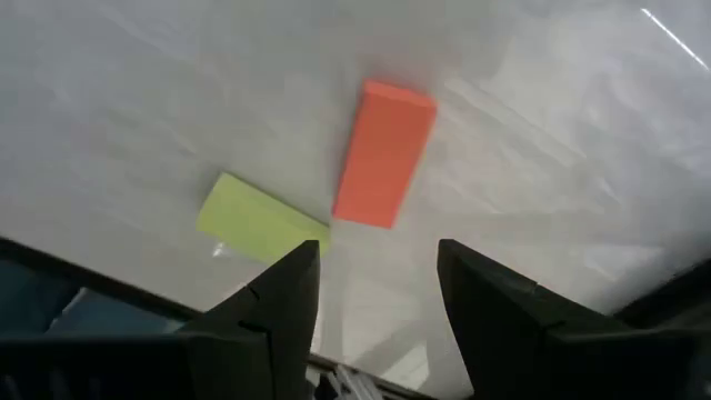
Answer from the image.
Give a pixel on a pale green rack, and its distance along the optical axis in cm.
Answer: Not in view.
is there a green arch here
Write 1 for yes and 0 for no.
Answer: 0
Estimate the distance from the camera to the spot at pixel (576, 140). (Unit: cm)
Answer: 15.9
